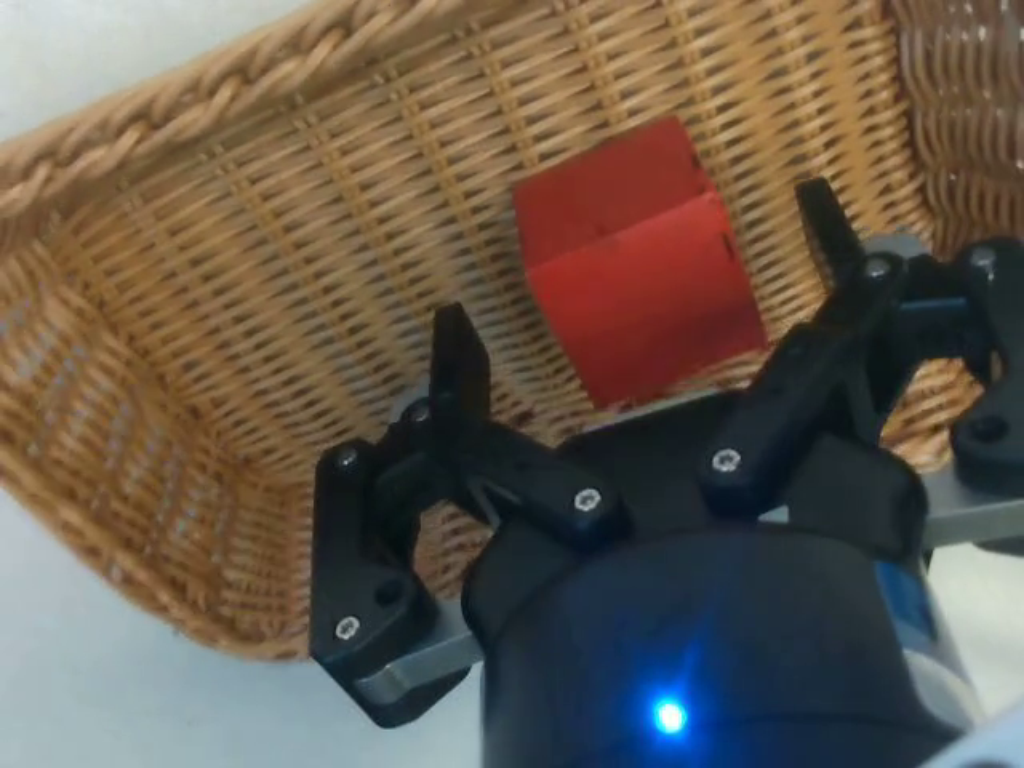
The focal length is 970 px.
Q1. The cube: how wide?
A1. Approximately 4.8 centimeters.

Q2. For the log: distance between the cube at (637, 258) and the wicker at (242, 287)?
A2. Approximately 12.7 centimeters.

